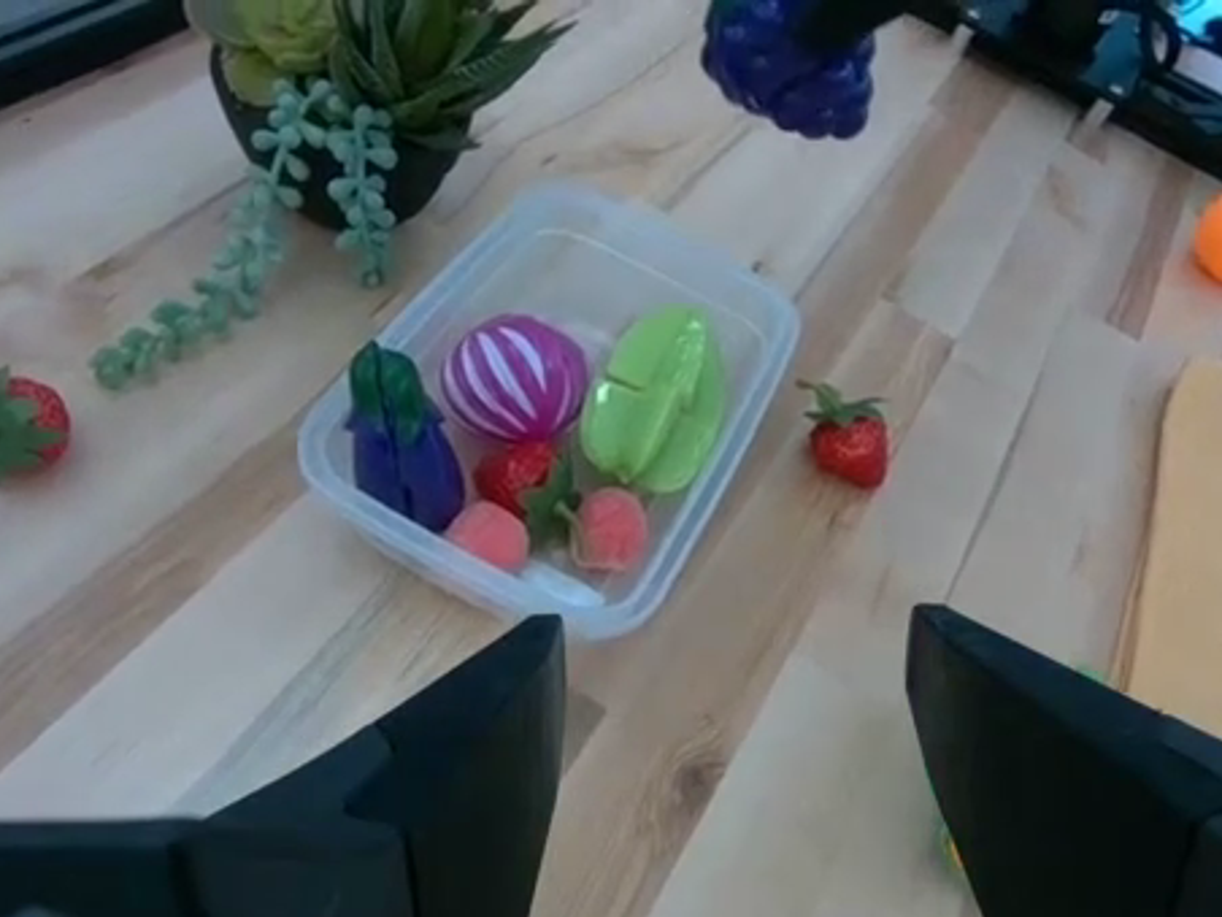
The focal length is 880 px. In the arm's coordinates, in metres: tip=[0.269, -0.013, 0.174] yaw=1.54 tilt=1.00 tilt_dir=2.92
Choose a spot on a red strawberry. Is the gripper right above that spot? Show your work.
Red strawberry: pixel (515, 472)
Where the gripper would land: (512, 914)
Gap right in the picture ≈ -0.016 m
Gap up in the picture ≈ 0.131 m
Picture right, in the arm's axes = (cos(yaw), sin(yaw)) = (cos(1.54), sin(1.54)) = (0.031, 1.000)
Picture up, in the arm's axes = (-sin(yaw), cos(yaw)) = (-1.000, 0.031)
Move = gap right × picture right + gap up × picture up = -0.016 × (0.031, 1.000) + 0.131 × (-1.000, 0.031) = (-0.131, -0.012) m
Target = tip + move = (0.269, -0.013) + (-0.131, -0.012) = (0.138, -0.025) m
Length of the move = √((-0.131)² + (-0.012)²) = 0.132 m
Lined up (within 0.02 m)? 0.132 ≥ 0.02, so no
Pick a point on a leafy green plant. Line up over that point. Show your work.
Leafy green plant: pixel (431, 58)
Where the gripper would land: (512, 914)
Gap right in the picture ≈ -0.069 m
Gap up in the picture ≈ 0.267 m
Picture right, in the arm's axes = (cos(yaw), sin(yaw)) = (cos(1.54), sin(1.54)) = (0.031, 1.000)
Picture up, in the arm's axes = (-sin(yaw), cos(yaw)) = (-1.000, 0.031)
Move = gap right × picture right + gap up × picture up = -0.069 × (0.031, 1.000) + 0.267 × (-1.000, 0.031) = (-0.269, -0.061) m
Target = tip + move = (0.269, -0.013) + (-0.269, -0.061) = (0.000, -0.074) m
Length of the move = √((-0.269)² + (-0.061)²) = 0.276 m
Lined up before moving (within 0.02 m)? 0.276 ≥ 0.02, so no
